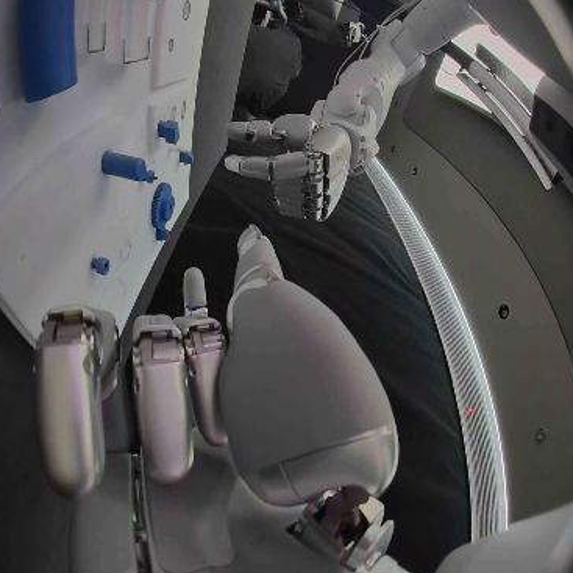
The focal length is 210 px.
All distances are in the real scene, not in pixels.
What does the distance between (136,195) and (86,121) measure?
119 mm

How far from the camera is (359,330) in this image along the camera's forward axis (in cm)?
101.0

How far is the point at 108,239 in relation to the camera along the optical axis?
0.507 feet

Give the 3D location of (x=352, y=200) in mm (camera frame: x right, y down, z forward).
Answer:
(608, -618, 1836)

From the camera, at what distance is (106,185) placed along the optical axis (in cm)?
13.1

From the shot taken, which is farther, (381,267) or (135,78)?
(381,267)

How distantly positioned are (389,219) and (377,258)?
2.671 feet

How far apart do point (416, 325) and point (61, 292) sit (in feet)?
5.082

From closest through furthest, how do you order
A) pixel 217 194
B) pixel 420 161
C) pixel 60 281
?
pixel 60 281, pixel 217 194, pixel 420 161

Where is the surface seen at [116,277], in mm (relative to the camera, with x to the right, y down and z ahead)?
(-200, -11, 196)

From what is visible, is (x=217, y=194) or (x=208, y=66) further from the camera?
(x=217, y=194)

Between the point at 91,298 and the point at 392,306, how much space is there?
1.382 meters

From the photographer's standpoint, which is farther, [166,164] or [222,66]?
[222,66]

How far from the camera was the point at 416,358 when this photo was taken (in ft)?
3.587

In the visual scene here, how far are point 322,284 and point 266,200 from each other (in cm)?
54.1

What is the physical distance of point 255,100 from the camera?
4.123 ft

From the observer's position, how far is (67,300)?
10.2 centimetres

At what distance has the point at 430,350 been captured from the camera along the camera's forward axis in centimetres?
119.2

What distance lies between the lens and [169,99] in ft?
0.676

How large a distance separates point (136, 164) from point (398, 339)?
4.186 feet

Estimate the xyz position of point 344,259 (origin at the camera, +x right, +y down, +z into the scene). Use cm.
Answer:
(35.0, -12.7, 125.9)

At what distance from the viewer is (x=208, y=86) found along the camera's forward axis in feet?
1.157

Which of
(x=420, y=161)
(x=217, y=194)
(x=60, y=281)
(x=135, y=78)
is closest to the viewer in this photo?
(x=60, y=281)
